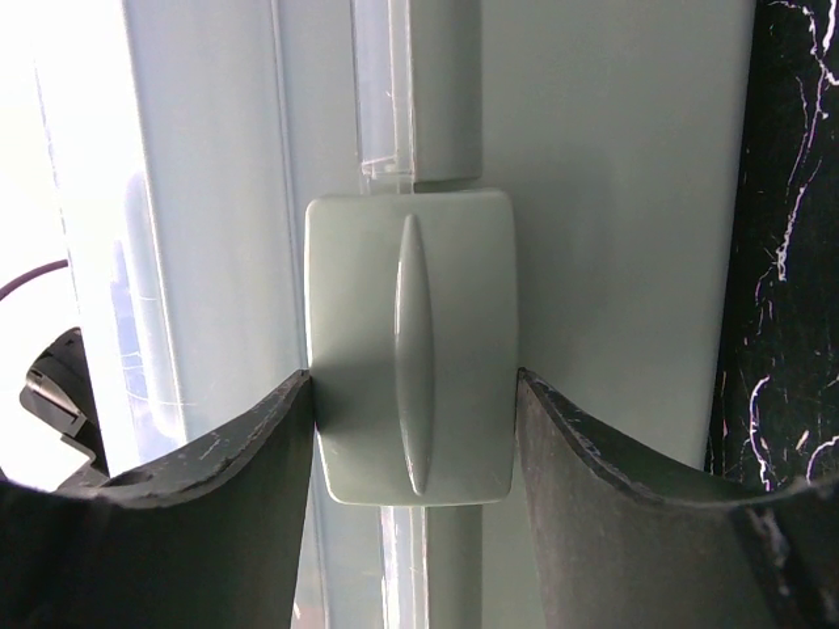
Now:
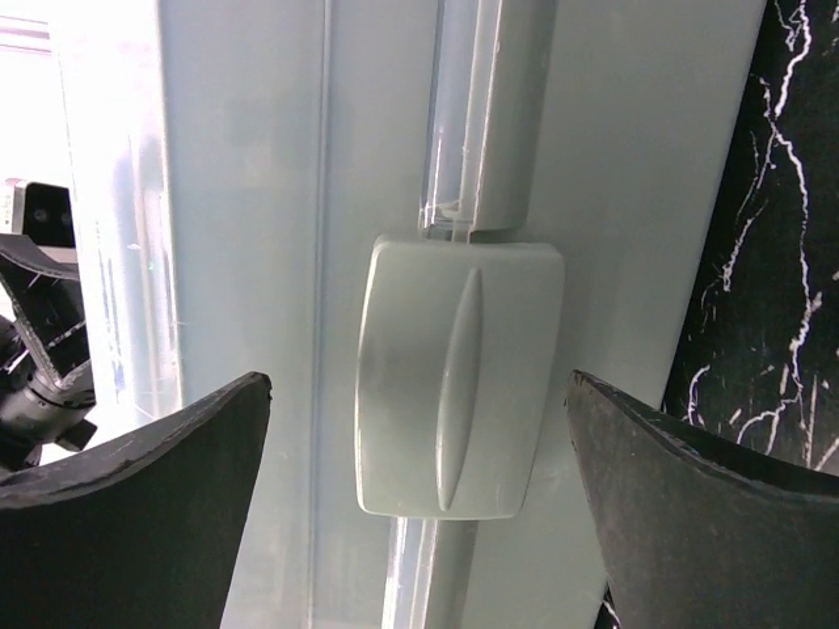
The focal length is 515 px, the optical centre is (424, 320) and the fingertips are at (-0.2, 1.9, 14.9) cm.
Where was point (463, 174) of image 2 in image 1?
[395, 123]
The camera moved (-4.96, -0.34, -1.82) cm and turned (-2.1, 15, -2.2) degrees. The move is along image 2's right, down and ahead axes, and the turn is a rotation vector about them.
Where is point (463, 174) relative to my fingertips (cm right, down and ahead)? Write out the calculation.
Match in image 1: (395, 123)
Lens distortion: small
With the camera's turn undone = (395, 123) rotated by (2.1, -15, 2.2) degrees = (262, 87)
Disparity in x = 262 − 463 = -201 px
Pixels from centre = 262 − 424 = -162 px
Depth = (focal length × move right − pixels from centre × move ahead) ÷ disparity = (515 × (-4.96) − (-162) × (-1.82)) ÷ (-201) = (-2554.4 − 294.84) ÷ (-201) = -2849.24 ÷ (-201) = 14.2 cm
Right of the camera = (x − centre x) × depth ÷ focal length = (463 − 424) × 14.2 ÷ 515 = 1.1 cm
Down from the camera = (y − centre y) × depth ÷ focal length = (174 − 320) × 14.2 ÷ 515 = -4.0 cm
From the fingertips = (right, down, depth) − fingertips = (1.1, -4.0, 14.2) − (-0.2, 1.9, 14.9) = (1.3, -5.9, -0.7) cm
Between the fingers? no
